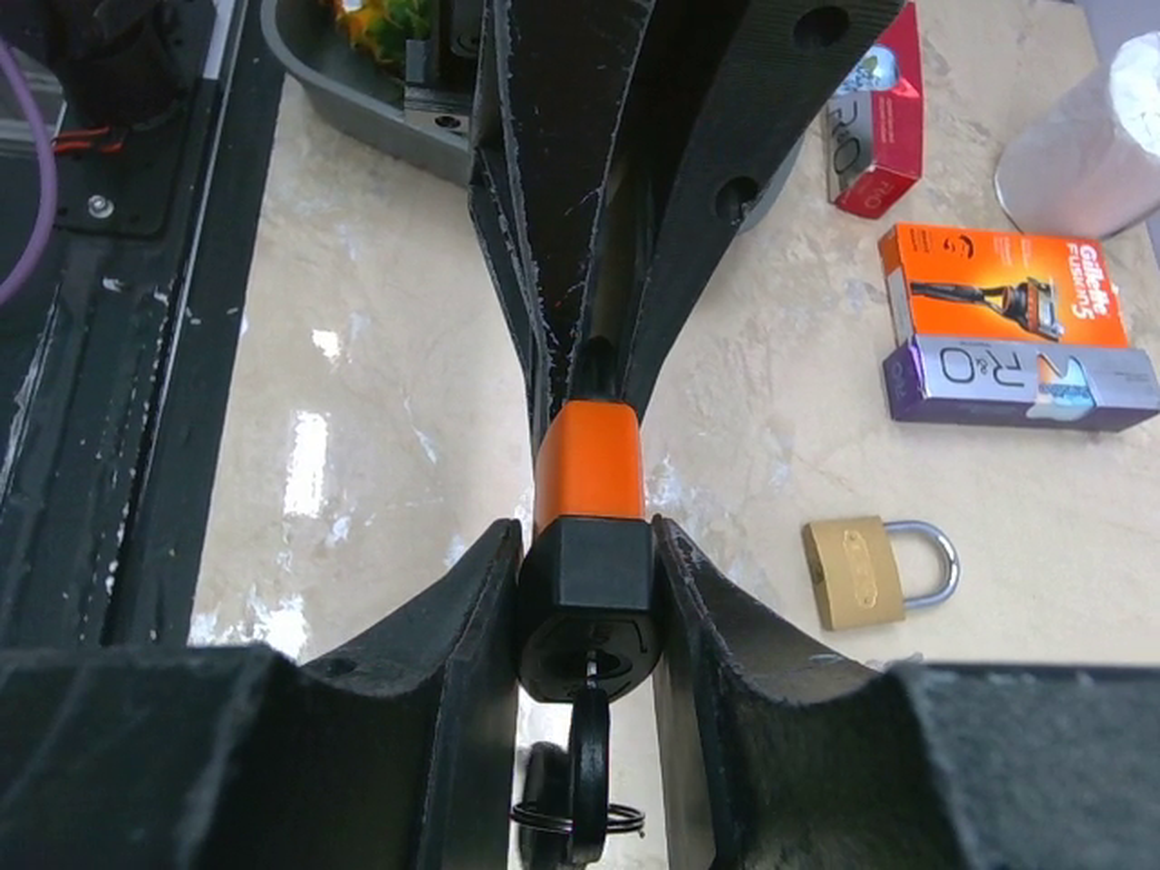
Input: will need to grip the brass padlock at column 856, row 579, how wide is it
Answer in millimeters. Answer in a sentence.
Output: Side to side, the width of the brass padlock at column 856, row 579 is about 64 mm.
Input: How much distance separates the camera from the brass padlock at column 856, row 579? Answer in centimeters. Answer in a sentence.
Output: The camera is separated from the brass padlock at column 856, row 579 by 43.6 cm.
